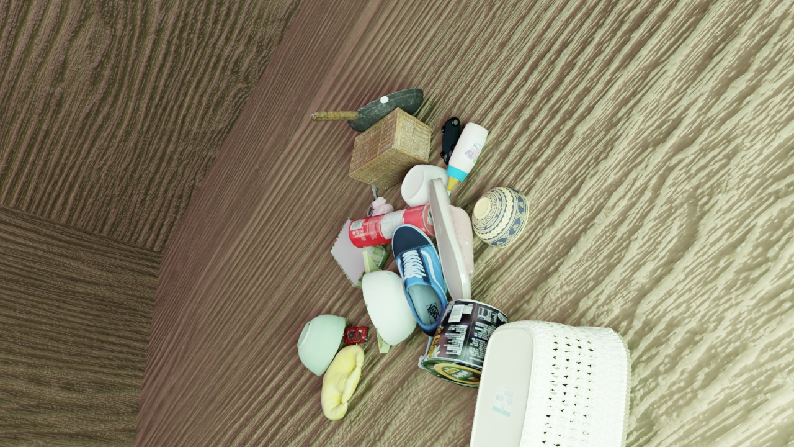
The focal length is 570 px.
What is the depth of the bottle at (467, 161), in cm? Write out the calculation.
Opposite edges: (481, 126), (448, 193)
Actual span ≈ 15.5 cm
Span in pixels = √((481 - 448)² + (193 - 126)²) = 75 px
Distance = focal length × actual span / span in pixels = 570 × 15.5 / 75 = 117.8 cm
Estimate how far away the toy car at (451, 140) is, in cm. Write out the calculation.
Opposite edges: (457, 117), (441, 157)
Actual span ≈ 9.4 cm
Span in pixels = √((457 - 441)² + (157 - 117)²) = 43 px
Distance = focal length × actual span / span in pixels = 570 × 9.4 / 43 = 124.6 cm
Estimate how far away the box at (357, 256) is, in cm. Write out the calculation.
Opposite edges: (338, 234), (380, 269)
Actual span ≈ 13.6 cm
Span in pixels = √((380 - 338)² + (269 - 234)²) = 55 px
Distance = focal length × actual span / span in pixels = 570 × 13.6 / 55 = 140.9 cm
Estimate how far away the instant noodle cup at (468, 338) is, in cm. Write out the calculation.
Opposite edges: (481, 302), (445, 380)
Actual span ≈ 13.8 cm
Span in pixels = √((481 - 445)² + (380 - 302)²) = 86 px
Distance = focal length × actual span / span in pixels = 570 × 13.8 / 86 = 91.5 cm
